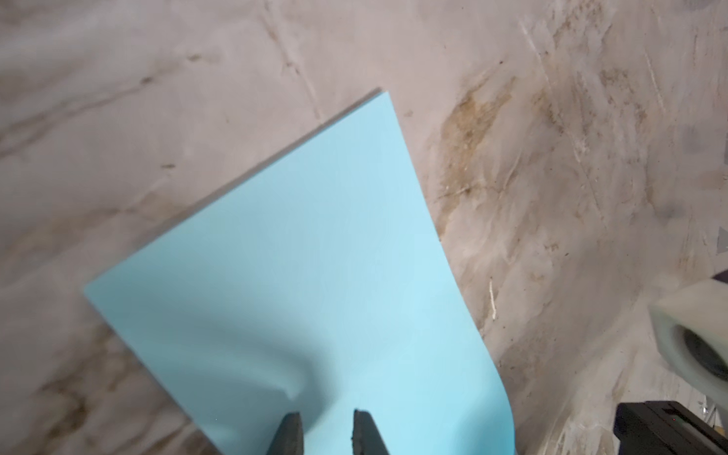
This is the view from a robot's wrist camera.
### Calculate the distance from the paper at (297, 251) to point (377, 161). Give it in cm. Answer in a sentence.
The segment joining the paper at (297, 251) and point (377, 161) has a length of 4.0 centimetres.

### Which has the larger distance to the camera, point (118, 404) or the paper at (297, 251)? Answer in a sentence.
Out of point (118, 404) and the paper at (297, 251), the one further from the camera is the paper at (297, 251).

### is point (377, 161) further away than 23 centimetres from cam
No

### Tell me how far into the scene point (413, 416) sits, measured from the camera. Give it in cm. Answer in a sentence.
Measured from the camera, point (413, 416) is 12.8 centimetres away.

